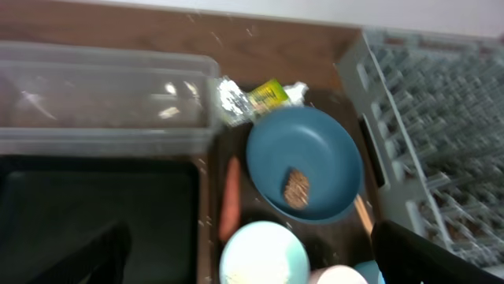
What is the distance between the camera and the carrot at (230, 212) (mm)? about 375 mm
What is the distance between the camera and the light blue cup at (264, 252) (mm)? about 368 mm
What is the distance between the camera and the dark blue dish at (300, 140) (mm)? about 477 mm
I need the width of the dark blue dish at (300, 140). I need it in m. about 0.201 m
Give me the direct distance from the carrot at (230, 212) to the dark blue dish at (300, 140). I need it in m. about 0.191 m
